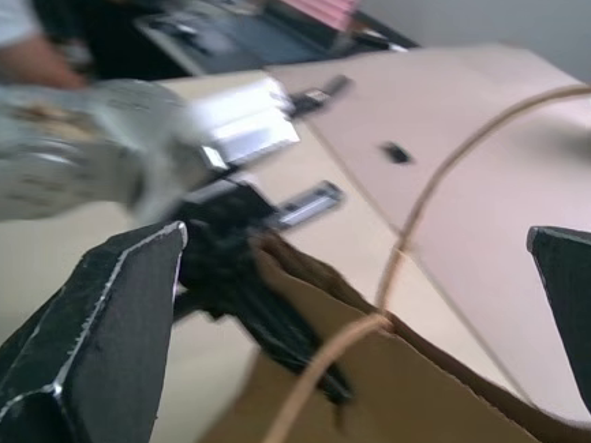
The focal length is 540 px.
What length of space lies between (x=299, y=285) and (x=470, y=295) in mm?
192

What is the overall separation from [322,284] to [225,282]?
0.154ft

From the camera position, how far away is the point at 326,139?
52.2cm

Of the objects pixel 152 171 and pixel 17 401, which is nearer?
pixel 17 401

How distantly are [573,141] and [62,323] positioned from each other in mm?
591

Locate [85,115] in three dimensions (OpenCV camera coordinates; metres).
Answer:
(-0.100, -0.051, 0.257)

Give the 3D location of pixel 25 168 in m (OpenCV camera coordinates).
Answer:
(-0.124, -0.025, 0.250)

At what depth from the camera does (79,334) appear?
0.066 m

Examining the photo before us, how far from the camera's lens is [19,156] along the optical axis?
0.247 meters

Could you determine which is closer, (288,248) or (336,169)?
(288,248)

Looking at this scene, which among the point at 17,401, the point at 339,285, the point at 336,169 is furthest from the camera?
the point at 336,169

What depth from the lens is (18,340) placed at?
0.067m

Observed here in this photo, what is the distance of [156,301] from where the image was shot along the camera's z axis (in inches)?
3.50

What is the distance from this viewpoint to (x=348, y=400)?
0.675 feet

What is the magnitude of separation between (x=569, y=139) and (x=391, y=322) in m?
0.468

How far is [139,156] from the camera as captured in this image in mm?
249

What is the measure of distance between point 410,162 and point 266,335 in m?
0.314

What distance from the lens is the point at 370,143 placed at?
1.707 feet

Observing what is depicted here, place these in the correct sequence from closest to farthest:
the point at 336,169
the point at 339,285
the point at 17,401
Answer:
the point at 17,401 < the point at 339,285 < the point at 336,169

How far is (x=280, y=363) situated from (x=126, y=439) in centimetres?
15.4

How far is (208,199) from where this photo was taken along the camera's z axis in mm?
242

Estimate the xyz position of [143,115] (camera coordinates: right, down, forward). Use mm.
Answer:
(-72, -51, 255)

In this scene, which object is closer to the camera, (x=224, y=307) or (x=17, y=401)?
(x=17, y=401)
